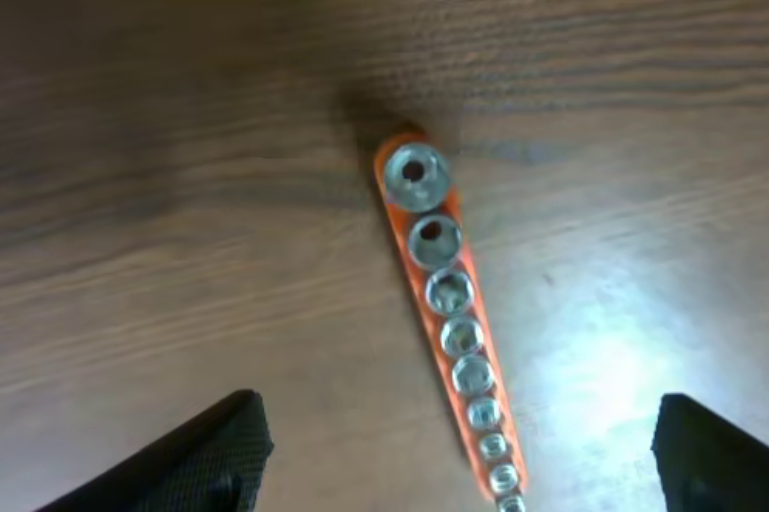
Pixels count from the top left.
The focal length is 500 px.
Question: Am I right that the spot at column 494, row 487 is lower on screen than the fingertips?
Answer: yes

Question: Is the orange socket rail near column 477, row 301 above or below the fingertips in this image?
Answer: above

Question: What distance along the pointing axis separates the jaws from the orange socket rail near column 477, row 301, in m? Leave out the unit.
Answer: 0.049

